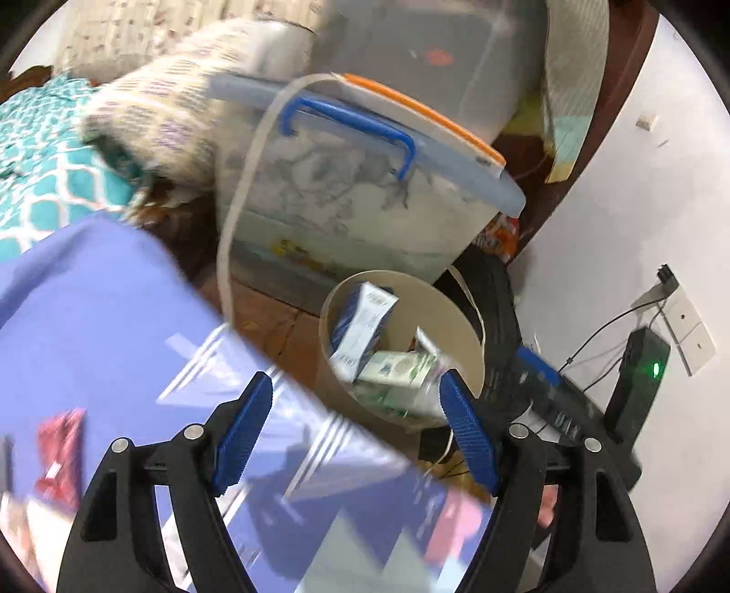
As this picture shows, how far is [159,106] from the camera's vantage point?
25.7 cm

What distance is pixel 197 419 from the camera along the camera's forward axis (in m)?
0.168

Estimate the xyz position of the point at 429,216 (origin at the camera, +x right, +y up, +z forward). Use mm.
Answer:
(92, 116, 340)

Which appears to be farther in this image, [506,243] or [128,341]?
[506,243]

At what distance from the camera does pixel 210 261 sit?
498 mm

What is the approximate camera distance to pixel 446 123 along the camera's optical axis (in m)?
0.244

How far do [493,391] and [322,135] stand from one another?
62.6 centimetres

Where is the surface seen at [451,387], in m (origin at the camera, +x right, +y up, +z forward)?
(0.037, -0.032, 0.102)

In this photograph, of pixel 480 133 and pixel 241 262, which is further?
pixel 241 262

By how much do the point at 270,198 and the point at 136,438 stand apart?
0.330 meters

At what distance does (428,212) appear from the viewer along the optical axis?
13.15 inches

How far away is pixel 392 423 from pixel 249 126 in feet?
1.254

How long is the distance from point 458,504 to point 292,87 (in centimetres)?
42.2

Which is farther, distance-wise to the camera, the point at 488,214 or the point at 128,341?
the point at 488,214

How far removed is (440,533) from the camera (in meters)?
0.158

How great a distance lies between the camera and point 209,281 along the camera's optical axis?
1.655 feet

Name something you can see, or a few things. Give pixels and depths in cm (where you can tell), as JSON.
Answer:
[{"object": "blue-and-white milk carton", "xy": [363, 326], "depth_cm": 31.4}, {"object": "blue handle", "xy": [350, 117], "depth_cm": 23.4}, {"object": "wall", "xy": [639, 228]}, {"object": "teal bedspread", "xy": [41, 183]}, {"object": "beige round trash bin", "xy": [461, 329], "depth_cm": 36.1}]

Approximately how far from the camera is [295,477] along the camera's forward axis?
0.538 ft
